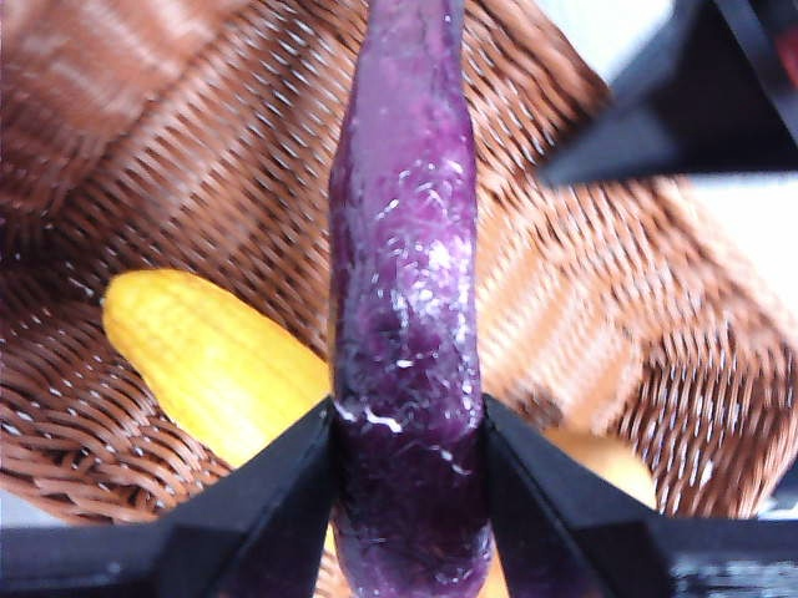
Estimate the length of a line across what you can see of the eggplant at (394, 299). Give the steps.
Actual size ≈ 2.9 cm
Opposite edges: (330, 301), (474, 297)
Size in pixels = √((474 - 330)² + (301 - 297)²) = 144 px
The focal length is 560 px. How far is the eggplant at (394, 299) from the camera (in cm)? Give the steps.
Distance = focal length · actual size / size in pixels = 560 · 2.9 / 144 = 11.3 cm
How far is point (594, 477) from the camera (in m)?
0.09
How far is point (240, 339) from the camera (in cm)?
20.8
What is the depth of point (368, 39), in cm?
12.4
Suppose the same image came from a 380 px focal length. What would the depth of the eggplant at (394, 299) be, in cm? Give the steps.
Distance = focal length · actual size / size in pixels = 380 · 2.9 / 144 = 7.7 cm
